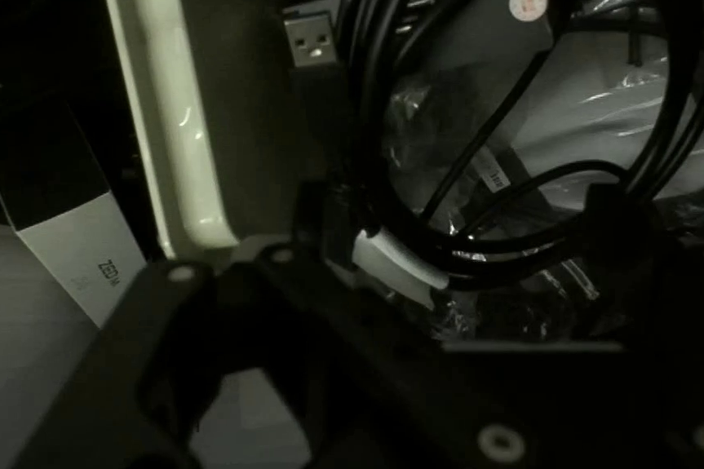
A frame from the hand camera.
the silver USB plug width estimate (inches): 0.5
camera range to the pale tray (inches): 6.9
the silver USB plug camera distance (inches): 6.9
